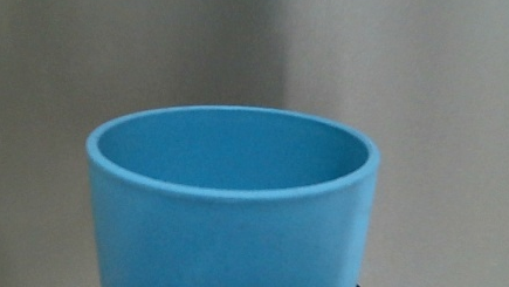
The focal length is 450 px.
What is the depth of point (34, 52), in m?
0.220
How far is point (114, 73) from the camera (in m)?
0.222
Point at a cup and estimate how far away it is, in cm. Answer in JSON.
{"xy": [232, 210], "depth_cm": 9.3}
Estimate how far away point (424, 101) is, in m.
0.235
